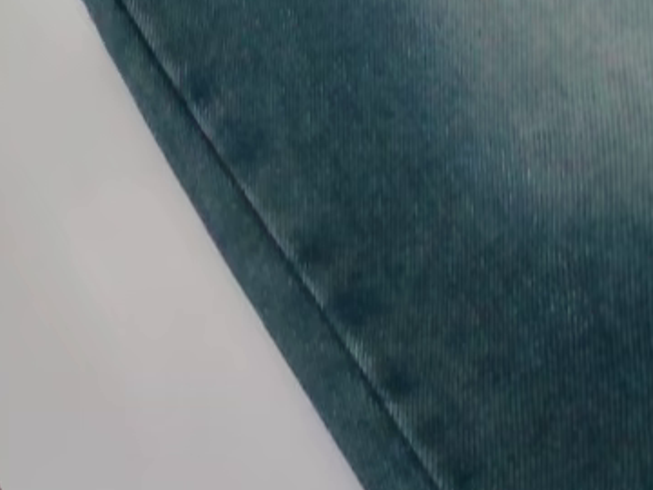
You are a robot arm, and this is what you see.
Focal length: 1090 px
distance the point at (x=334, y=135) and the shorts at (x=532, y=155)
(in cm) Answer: I'd say 4.4 centimeters.
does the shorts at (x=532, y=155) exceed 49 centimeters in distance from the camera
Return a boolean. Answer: false
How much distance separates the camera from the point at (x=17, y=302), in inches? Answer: I'd estimate 10.8 inches.
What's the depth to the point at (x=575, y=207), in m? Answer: The camera is 0.217 meters from the point at (x=575, y=207).
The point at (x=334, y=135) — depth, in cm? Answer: The point at (x=334, y=135) sits about 24.1 centimeters away.
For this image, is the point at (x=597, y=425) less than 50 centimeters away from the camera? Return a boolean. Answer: true
